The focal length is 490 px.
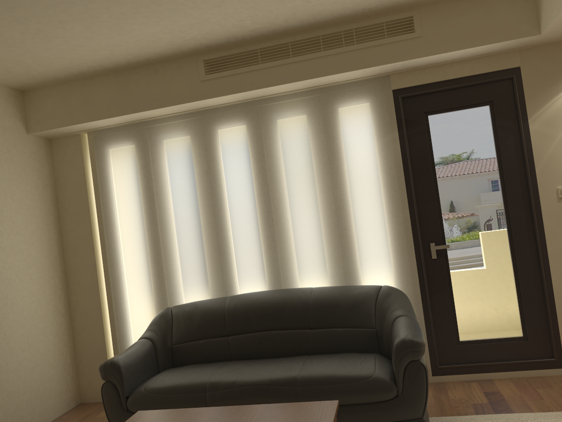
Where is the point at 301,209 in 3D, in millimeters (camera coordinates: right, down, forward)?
(180, -12, 4258)

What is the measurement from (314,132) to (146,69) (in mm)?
1570

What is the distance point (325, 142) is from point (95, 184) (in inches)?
88.8

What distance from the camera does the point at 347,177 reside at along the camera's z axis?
417cm

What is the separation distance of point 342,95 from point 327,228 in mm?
1145

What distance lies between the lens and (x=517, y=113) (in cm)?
391

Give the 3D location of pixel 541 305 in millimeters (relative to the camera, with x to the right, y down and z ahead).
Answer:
(2080, 756, 3887)

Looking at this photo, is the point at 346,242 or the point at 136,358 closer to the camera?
the point at 136,358

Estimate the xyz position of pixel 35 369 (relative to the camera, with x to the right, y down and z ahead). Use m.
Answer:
(-2.13, 1.37, 4.23)

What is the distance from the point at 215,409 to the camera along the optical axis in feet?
8.94

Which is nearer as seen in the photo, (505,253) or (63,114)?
(505,253)

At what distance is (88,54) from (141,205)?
1399 millimetres

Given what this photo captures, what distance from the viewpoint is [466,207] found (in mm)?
4041

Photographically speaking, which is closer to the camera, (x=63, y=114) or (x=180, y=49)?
(x=180, y=49)

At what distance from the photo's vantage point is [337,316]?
3767 millimetres

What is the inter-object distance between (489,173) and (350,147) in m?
1.16

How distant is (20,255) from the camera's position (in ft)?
13.9

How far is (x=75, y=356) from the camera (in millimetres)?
4744

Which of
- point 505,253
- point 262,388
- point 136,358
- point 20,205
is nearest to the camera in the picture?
point 262,388

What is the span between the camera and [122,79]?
4.31 meters

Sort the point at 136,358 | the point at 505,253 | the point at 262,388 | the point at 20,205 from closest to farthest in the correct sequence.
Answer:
the point at 262,388 → the point at 136,358 → the point at 505,253 → the point at 20,205

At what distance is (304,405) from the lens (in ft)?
8.58

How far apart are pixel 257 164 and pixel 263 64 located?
863mm
